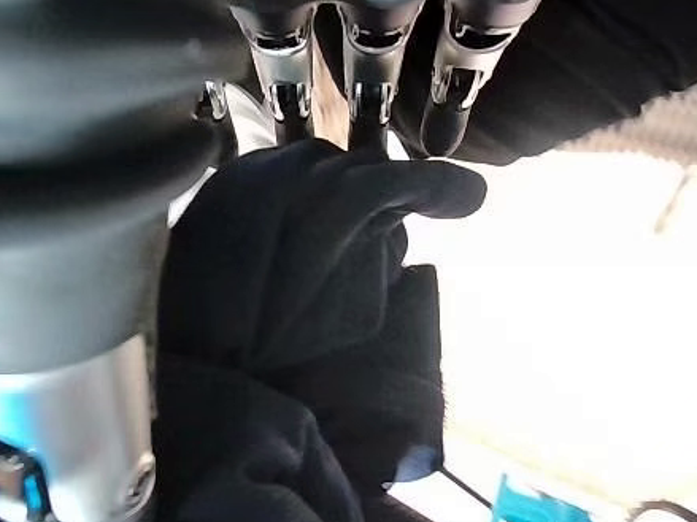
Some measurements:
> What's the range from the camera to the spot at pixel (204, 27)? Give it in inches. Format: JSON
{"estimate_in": 2.0}
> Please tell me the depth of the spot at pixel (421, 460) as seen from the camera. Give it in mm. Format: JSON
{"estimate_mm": 136}
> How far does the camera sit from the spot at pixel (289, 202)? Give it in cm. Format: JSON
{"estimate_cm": 11.5}
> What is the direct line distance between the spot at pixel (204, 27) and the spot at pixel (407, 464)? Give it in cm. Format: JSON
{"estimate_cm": 11.9}
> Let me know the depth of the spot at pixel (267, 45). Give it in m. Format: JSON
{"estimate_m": 0.125}
